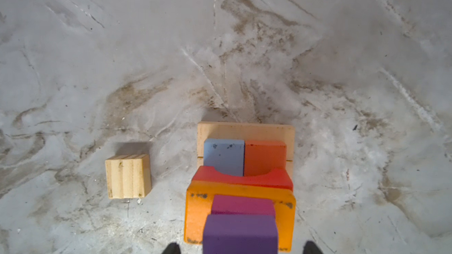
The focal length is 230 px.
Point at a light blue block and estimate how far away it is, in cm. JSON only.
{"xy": [223, 151], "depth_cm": 16.2}
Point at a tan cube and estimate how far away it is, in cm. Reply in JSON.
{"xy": [127, 168], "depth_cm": 17.9}
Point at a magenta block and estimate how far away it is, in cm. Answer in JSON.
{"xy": [227, 205], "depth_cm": 10.9}
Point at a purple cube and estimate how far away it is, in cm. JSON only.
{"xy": [241, 238], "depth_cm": 8.8}
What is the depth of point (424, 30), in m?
0.181
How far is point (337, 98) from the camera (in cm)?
18.7
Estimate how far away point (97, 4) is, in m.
0.179
